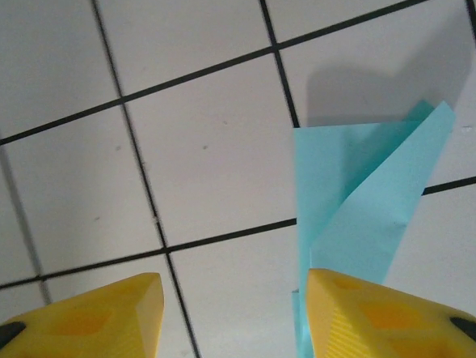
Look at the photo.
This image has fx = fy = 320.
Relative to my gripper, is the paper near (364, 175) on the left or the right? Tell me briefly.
Right, no doubt.
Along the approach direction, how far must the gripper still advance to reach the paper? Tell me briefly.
9.2 cm from the fingertips.
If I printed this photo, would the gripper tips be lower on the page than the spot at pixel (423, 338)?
No.
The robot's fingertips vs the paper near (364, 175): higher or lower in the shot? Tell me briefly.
In the shot, the robot's fingertips appear lower than the paper near (364, 175).
